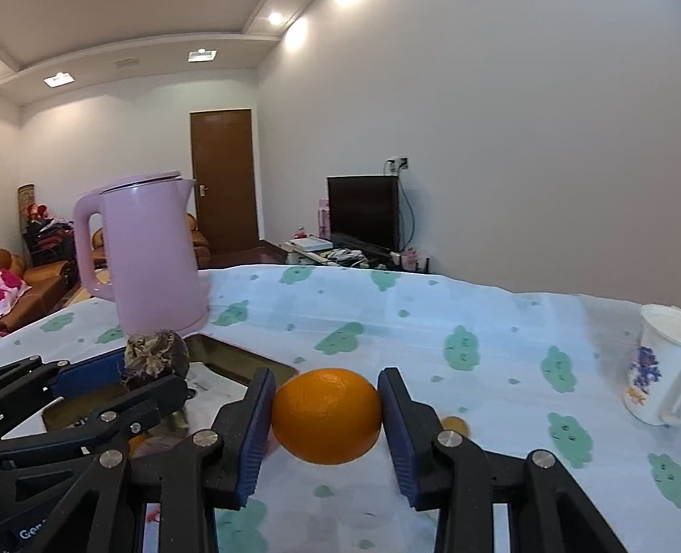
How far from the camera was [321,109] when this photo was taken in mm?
2517

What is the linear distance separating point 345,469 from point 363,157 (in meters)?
2.186

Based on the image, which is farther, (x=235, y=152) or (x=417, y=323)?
(x=235, y=152)

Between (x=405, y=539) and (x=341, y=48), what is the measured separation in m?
2.746

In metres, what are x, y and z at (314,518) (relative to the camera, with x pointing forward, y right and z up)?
(0.161, -0.014, -0.151)

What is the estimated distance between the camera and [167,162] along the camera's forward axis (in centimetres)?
365.1

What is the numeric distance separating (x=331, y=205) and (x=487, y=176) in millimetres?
1265

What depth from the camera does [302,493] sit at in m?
0.181

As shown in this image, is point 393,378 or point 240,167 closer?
point 393,378

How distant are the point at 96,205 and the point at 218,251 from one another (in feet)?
13.539

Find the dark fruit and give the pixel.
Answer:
[157,354]

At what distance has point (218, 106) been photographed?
12.456ft

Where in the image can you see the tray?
(236, 351)

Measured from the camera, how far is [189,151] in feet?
12.352

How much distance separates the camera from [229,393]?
0.287m

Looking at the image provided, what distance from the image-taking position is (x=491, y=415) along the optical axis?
0.247 metres

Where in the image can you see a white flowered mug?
(663, 372)

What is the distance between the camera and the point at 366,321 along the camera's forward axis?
0.406 m

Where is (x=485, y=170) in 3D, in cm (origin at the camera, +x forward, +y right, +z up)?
(134.4, 67.3, 49.5)

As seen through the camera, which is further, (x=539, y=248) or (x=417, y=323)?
(x=539, y=248)
